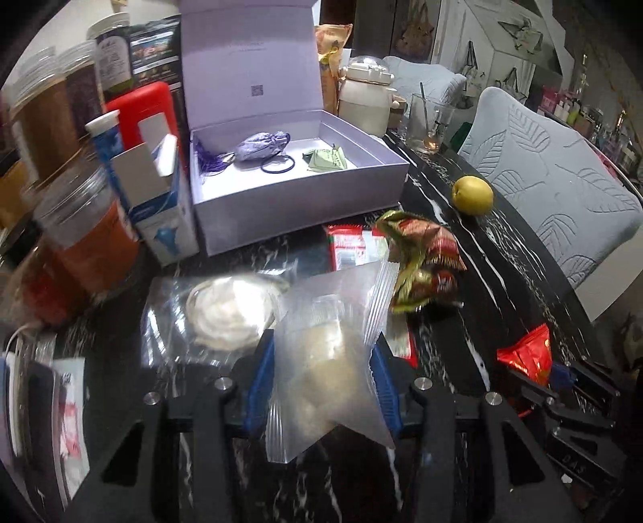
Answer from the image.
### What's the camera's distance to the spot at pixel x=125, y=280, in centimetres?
17.8

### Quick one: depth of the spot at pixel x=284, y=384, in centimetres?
10.1

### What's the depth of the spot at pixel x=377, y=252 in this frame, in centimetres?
21.6

